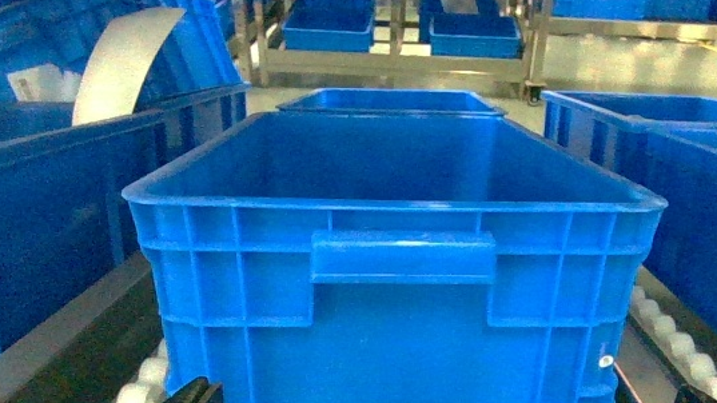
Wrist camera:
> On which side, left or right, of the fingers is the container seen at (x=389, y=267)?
left
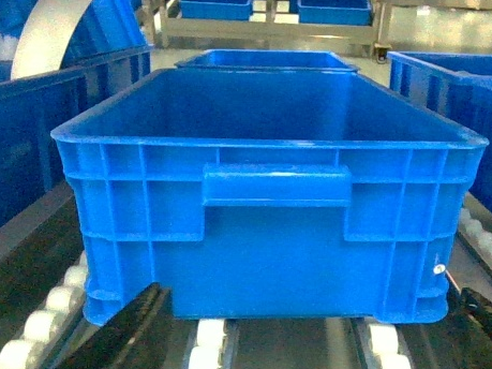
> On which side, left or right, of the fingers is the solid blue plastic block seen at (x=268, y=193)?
left
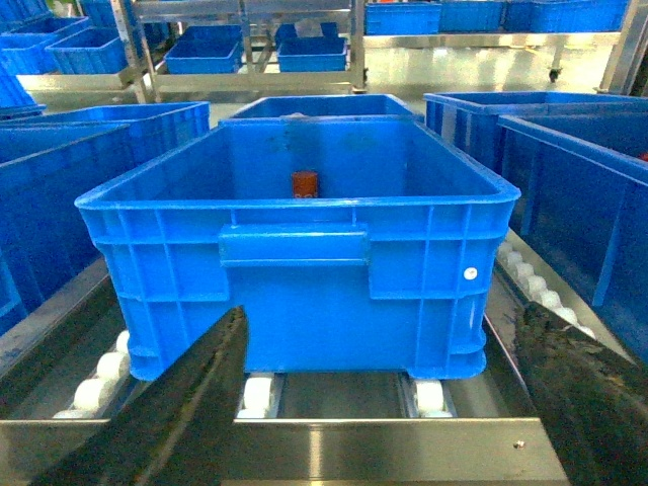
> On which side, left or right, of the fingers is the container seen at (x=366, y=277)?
right
